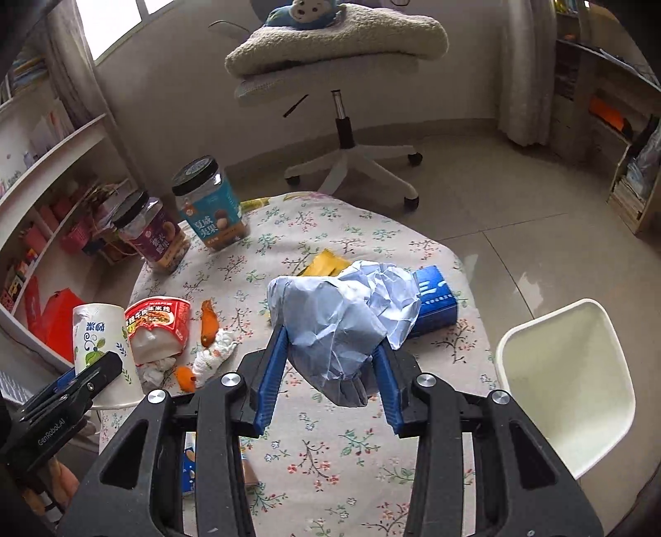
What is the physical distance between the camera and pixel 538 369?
0.22 metres

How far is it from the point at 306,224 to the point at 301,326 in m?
0.35

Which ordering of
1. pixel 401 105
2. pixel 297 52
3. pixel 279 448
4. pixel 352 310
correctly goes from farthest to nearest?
pixel 401 105
pixel 297 52
pixel 279 448
pixel 352 310

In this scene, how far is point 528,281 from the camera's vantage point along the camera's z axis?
545mm

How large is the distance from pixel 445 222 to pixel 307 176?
0.63 metres

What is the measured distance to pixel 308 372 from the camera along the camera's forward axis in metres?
0.11

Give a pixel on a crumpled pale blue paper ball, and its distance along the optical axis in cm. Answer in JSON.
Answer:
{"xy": [343, 318], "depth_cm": 10.3}

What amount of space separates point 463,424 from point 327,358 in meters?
0.06

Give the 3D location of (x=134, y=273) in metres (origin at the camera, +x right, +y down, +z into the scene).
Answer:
(-0.960, 0.018, 0.981)

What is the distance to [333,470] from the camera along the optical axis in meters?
0.20

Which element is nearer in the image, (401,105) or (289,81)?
(289,81)

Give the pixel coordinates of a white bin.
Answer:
[566,388]

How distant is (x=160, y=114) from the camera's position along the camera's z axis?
89.5 centimetres

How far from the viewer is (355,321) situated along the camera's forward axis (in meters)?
0.10

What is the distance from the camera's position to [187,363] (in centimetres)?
31.4

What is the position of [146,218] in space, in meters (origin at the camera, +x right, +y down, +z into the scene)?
(-0.342, -0.095, 0.377)

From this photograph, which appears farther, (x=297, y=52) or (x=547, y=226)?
(x=547, y=226)

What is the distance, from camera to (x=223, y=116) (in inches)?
39.59

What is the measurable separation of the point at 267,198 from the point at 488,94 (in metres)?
1.37
